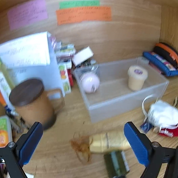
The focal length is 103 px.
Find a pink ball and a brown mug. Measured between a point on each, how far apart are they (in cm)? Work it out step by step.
Pink ball: pixel (90, 83), depth ≈ 30.2 cm
Brown mug: pixel (33, 101), depth ≈ 18.1 cm
Gap across the image ≈ 12.4 cm
Depth gap = 30.2 - 18.1 = 12.1 cm
Distance = √(gap across the image² + depth gap²) = √(12.4² + 12.1²) = 17.3 cm
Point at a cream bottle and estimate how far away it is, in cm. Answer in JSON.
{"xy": [109, 142], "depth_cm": 19.0}
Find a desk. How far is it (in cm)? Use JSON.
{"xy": [58, 170], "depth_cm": 17.2}
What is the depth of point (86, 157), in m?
0.19
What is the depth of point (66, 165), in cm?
18.1
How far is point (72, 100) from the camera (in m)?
0.32
